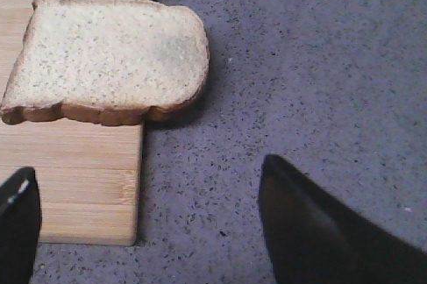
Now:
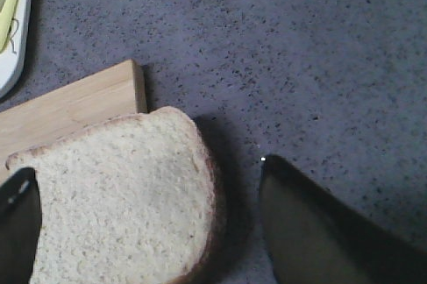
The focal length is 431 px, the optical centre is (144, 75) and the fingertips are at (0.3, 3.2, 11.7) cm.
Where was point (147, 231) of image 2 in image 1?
[154, 74]
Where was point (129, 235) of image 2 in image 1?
[139, 73]
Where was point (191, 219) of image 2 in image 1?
[187, 76]
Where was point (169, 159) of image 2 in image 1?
[178, 38]
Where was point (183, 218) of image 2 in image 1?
[182, 74]
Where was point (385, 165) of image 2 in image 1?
[309, 91]
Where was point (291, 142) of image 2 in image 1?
[253, 63]
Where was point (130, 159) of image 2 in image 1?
[147, 29]
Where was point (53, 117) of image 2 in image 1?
out of view
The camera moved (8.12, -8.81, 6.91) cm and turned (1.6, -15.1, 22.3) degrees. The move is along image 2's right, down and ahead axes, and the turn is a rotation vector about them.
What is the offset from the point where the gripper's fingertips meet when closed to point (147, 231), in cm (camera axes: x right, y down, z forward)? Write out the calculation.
Same point in image 1: (154, 74)
Lens distortion: small
Corrected for the turn = (154, 74) rotated by (-1.6, 15.1, -22.3) degrees = (269, 60)
Disparity in y = 60 - 231 = -171 px
Pixels from centre = 60 - 75 = -15 px
Depth = (focal length * move down - pixels from centre * move ahead) / disparity = (431 * (-8.81) - (-15) * 6.91) / (-171) = (-3797.11 - (-103.65)) / (-171) = -3693.46 / (-171) = 21.6 cm
Right of the camera = (x - centre x) * depth / focal length = (147 - 144) * 21.6 / 431 = 0.2 cm
Down from the camera = (y - centre y) * depth / focal length = (231 - 75) * 21.6 / 431 = 7.8 cm
From the fingertips = (right, down, depth) - fingertips = (0.2, 7.8, 21.6) - (0.3, 3.2, 11.7) = (-0.1, 4.6, 9.9) cm
Between the fingers? no
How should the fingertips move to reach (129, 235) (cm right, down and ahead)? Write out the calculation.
Same point in image 1: (139, 73)
Lens distortion: small
Corrected for the turn = (139, 73) rotated by (-1.6, 15.1, -22.3) degrees = (254, 65)
Disparity in y = 65 - 235 = -170 px
Pixels from centre = 65 - 75 = -10 px
Depth = (focal length * move down - pixels from centre * move ahead) / disparity = (431 * (-8.81) - (-10) * 6.91) / (-170) = (-3797.11 - (-69.1)) / (-170) = -3728.01 / (-170) = 21.9 cm
Right of the camera = (x - centre x) * depth / focal length = (129 - 144) * 21.9 / 431 = -0.8 cm
Down from the camera = (y - centre y) * depth / focal length = (235 - 75) * 21.9 / 431 = 8.1 cm
From the fingertips = (right, down, depth) - fingertips = (-0.8, 8.1, 21.9) - (0.3, 3.2, 11.7) = (-1.1, 4.9, 10.2) cm
Between the fingers? no
